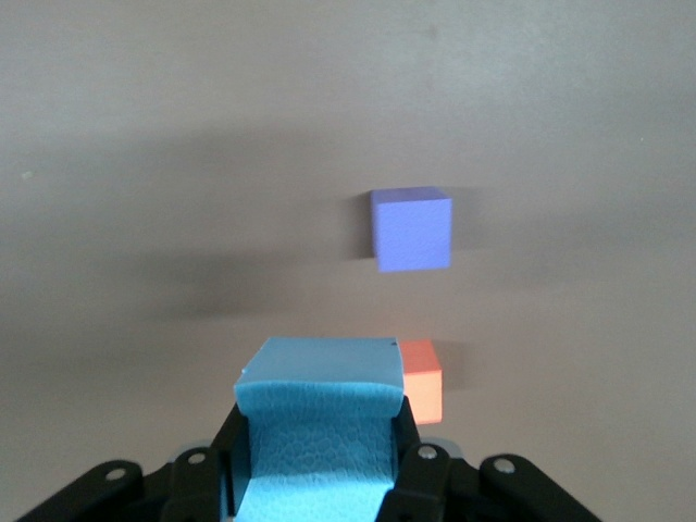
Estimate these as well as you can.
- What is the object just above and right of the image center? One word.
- Block
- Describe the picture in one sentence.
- A black gripper holds a light blue object near an orange block, with a blue-purple block farther away on a plain grey surface.
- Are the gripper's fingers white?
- No, the gripper's fingers are black.
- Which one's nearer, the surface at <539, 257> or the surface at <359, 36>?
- the surface at <359, 36>
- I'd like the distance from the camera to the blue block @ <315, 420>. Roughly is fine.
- ~0.16 m
